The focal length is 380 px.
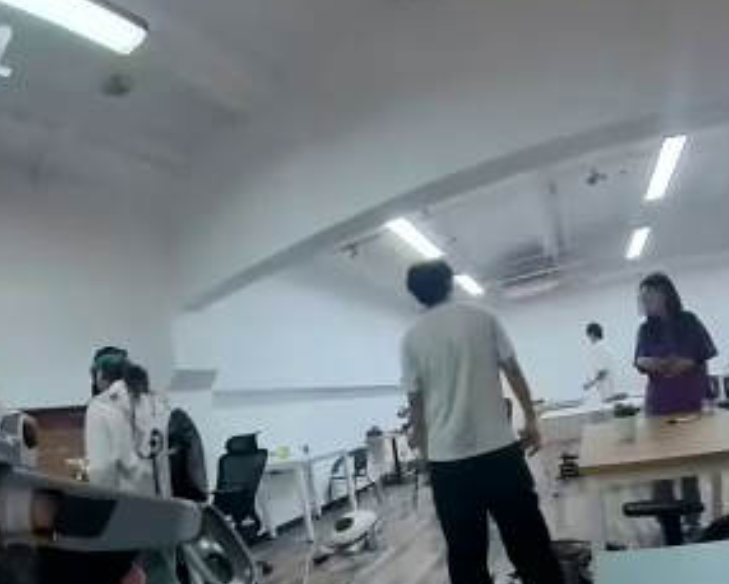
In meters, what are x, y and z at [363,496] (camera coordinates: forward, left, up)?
(4.017, 0.043, -2.349)

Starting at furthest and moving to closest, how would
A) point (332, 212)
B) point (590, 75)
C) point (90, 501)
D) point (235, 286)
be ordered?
1. point (235, 286)
2. point (332, 212)
3. point (590, 75)
4. point (90, 501)

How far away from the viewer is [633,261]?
4.591 m

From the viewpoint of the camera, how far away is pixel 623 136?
1670mm

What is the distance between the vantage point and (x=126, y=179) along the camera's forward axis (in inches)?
115.02

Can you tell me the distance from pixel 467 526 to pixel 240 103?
2.923 metres

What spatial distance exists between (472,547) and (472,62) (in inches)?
92.96

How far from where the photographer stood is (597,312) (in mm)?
4710

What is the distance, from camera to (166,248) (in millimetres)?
3096

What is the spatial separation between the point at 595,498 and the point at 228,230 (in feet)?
8.976

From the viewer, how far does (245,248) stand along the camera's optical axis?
8.768ft

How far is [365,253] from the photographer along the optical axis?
187.46 inches

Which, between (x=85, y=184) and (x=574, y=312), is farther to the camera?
(x=574, y=312)

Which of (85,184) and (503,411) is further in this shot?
(85,184)

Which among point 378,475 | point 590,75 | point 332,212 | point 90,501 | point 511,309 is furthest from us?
point 511,309

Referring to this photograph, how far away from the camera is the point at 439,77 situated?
2.099m

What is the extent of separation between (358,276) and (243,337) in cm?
201.5

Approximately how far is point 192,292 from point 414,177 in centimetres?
188.4

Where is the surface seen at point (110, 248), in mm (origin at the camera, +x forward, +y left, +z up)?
(2723, 1890, 415)

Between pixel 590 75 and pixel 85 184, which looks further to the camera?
pixel 85 184

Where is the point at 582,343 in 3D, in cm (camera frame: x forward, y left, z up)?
(471.5, -293.6, -55.9)

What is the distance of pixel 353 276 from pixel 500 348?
3.689 meters

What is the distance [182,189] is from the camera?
320.0cm
